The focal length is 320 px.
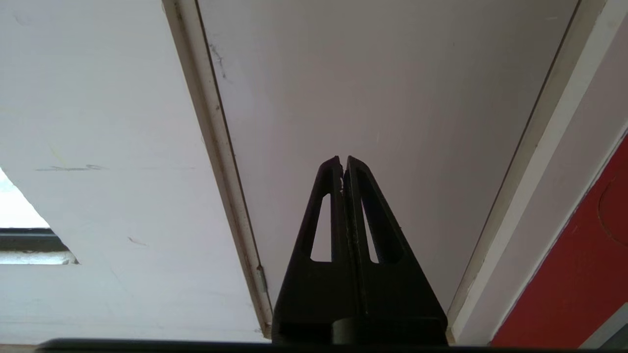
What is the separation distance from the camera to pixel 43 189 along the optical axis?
642 millimetres

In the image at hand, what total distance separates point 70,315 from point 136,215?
0.610 metres

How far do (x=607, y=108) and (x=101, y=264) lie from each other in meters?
1.079

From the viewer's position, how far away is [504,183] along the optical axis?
61.3 centimetres

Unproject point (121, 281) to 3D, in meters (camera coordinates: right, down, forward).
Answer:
(-0.524, 0.276, 0.842)

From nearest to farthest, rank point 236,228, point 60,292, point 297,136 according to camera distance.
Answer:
point 297,136
point 236,228
point 60,292

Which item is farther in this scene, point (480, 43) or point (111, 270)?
point (111, 270)

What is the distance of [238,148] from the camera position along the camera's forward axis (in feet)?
1.935

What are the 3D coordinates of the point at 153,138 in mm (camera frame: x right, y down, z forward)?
(-284, -70, 549)

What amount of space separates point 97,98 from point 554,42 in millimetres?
699

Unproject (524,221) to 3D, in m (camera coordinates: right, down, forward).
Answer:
(0.406, 0.084, 0.618)

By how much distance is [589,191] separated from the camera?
553mm

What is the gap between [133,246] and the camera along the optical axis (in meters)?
0.742

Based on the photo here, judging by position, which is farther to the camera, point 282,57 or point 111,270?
point 111,270

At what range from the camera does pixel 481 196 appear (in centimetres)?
63.4

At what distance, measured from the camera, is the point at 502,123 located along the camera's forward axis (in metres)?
0.533

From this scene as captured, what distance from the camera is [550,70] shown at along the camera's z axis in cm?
47.6

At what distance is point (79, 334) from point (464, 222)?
1259 millimetres

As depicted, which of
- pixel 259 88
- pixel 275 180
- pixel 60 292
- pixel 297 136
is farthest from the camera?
pixel 60 292

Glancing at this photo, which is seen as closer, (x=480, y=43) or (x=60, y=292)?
(x=480, y=43)

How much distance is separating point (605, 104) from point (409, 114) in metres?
0.277

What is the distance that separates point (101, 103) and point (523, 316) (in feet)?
3.208

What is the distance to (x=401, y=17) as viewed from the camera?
0.441 metres
